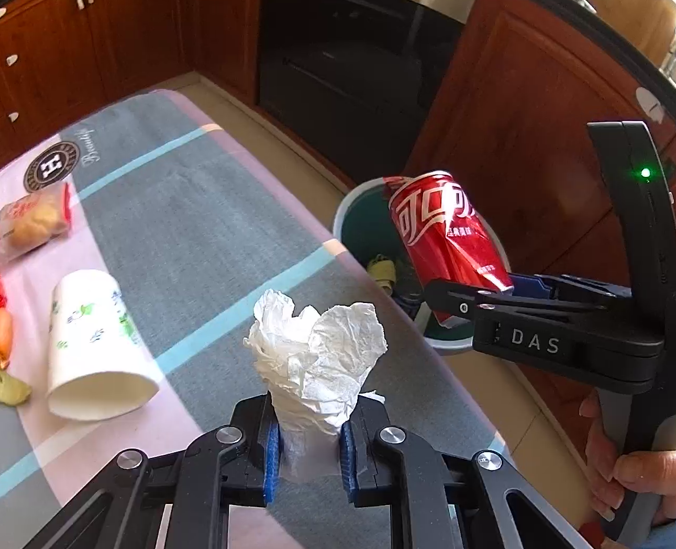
Next: depth of the spot at column 215, row 146 minus depth of the spot at column 335, row 462. Answer in a sentence. -> Relative to the camera, the spot at column 215, row 146 is deeper than the spot at column 335, row 462 by 216 millimeters.
which one closer to camera, the spot at column 419, row 356 or the spot at column 201, row 428? Answer in a sentence. -> Of the spot at column 201, row 428 and the spot at column 419, row 356, the one nearer the lens is the spot at column 201, row 428.
Please report the distance between the lens and the spot at column 317, row 74. Answer in a sentence. -> The spot at column 317, row 74 appears at a camera distance of 716 millimeters.
How distant is the spot at column 359, row 336 from the spot at column 436, row 468? Answer in a sentence. -> The estimated distance from the spot at column 359, row 336 to the spot at column 436, row 468 is 50 millimeters.
Do you think the spot at column 436, row 468 or the spot at column 359, row 336 is closer to the camera? Answer in a sentence. -> When the spot at column 436, row 468 and the spot at column 359, row 336 are compared by distance to the camera, the closer is the spot at column 436, row 468.
